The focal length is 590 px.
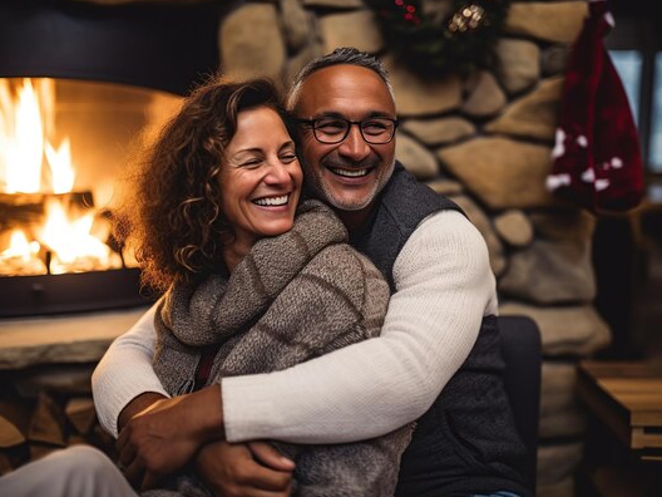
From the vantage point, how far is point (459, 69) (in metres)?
1.84

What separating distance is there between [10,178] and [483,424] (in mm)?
1651

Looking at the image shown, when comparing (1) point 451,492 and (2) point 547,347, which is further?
(2) point 547,347

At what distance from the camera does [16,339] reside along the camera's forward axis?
1700mm

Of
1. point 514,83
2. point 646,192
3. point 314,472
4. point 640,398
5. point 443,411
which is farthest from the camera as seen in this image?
point 646,192

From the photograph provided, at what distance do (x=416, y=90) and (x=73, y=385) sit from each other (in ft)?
4.52

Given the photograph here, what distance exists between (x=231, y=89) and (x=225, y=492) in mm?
787

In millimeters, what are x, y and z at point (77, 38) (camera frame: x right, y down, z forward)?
(-769, -636, 1791)

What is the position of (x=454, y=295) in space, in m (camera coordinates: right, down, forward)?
(0.23, 0.09, 1.09)

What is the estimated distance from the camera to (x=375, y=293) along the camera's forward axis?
1.12 metres

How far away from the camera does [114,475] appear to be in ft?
3.01

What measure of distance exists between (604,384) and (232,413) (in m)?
1.22

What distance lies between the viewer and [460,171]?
1934mm

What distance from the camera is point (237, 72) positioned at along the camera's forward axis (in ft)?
6.25

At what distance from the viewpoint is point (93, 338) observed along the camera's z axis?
172 cm

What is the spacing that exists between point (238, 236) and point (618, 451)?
150 cm

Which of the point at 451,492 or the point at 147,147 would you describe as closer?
the point at 451,492

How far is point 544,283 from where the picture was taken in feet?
6.45

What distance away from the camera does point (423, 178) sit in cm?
196

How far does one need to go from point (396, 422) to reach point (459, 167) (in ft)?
3.69

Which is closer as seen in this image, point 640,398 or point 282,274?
point 282,274

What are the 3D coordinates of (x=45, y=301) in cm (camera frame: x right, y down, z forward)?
(-90, 17, 188)

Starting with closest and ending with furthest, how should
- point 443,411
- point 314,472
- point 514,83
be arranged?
point 314,472 → point 443,411 → point 514,83
